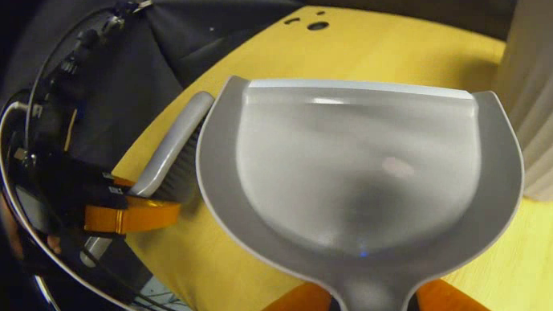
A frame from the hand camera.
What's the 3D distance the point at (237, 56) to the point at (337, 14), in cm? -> I get 30.7cm.
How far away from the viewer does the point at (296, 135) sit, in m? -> Roughly 0.175m from the viewpoint.
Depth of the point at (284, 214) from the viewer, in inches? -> About 6.2in from the camera.
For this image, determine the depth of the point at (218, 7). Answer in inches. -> 26.8in or so.
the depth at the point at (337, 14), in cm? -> That's 60.9cm.
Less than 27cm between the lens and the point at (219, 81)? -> no
